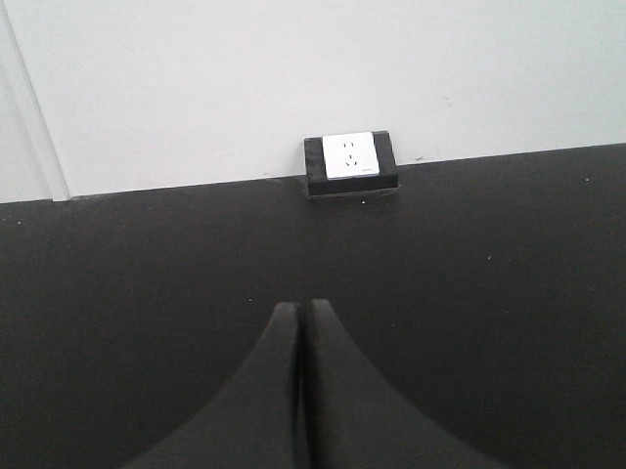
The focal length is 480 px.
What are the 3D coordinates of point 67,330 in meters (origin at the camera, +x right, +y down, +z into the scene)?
(-0.253, 0.128, 0.529)

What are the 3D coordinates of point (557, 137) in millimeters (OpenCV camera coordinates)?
(441, -130, 836)

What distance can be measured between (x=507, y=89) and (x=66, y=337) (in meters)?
0.73

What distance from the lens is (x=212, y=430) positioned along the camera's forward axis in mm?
66

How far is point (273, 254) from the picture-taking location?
629 mm

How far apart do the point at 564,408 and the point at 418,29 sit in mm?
562

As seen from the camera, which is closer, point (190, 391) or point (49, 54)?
point (190, 391)

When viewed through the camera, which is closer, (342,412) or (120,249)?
(342,412)

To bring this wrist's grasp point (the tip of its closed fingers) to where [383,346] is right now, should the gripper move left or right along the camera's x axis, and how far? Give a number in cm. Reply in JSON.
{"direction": "right", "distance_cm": 8.0}

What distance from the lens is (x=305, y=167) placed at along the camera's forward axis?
779 millimetres

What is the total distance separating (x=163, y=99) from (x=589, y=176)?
67.3 cm

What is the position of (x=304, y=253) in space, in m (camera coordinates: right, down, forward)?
(0.005, 0.053, 0.625)

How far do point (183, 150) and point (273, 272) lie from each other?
330 mm

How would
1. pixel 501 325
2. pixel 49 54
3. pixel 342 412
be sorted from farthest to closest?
pixel 49 54 > pixel 501 325 > pixel 342 412

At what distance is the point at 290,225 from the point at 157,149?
0.29m

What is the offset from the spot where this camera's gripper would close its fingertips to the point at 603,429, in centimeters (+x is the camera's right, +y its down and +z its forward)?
(23.2, 13.7, 25.2)

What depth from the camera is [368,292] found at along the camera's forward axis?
0.54 metres

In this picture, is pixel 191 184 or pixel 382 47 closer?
pixel 382 47

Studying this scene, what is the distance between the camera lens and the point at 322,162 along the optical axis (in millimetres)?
775

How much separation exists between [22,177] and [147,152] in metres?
0.22

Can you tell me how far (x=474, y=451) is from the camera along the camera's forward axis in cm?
6.1

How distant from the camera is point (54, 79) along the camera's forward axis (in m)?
0.76

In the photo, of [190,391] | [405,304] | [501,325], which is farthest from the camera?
[405,304]

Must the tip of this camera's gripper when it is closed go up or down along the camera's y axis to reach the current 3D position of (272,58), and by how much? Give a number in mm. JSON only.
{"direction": "up", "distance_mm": 272}

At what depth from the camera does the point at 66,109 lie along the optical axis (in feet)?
2.55

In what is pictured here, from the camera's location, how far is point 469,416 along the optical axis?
39.3 centimetres

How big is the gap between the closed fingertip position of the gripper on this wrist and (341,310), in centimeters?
41.1
